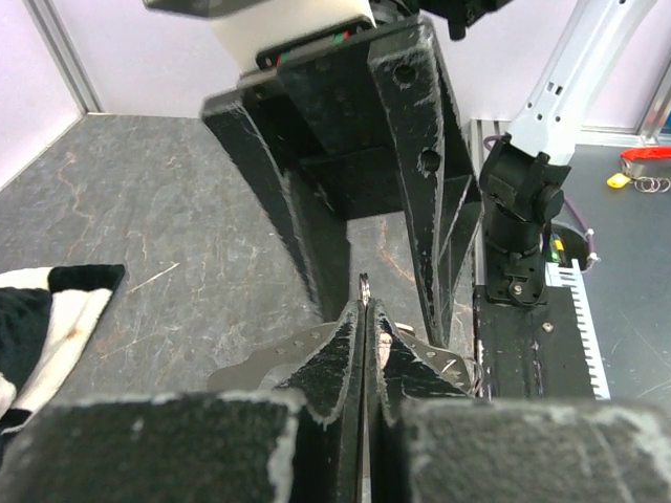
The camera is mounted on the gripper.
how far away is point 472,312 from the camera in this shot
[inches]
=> 19.9
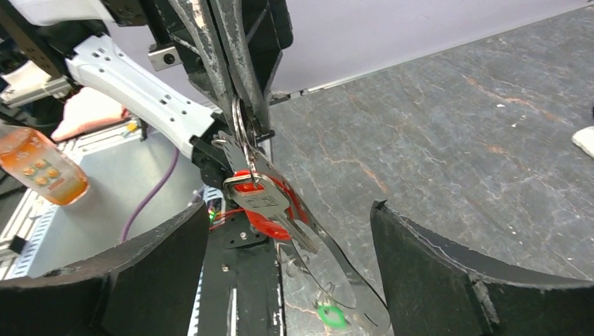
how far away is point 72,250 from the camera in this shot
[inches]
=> 22.9
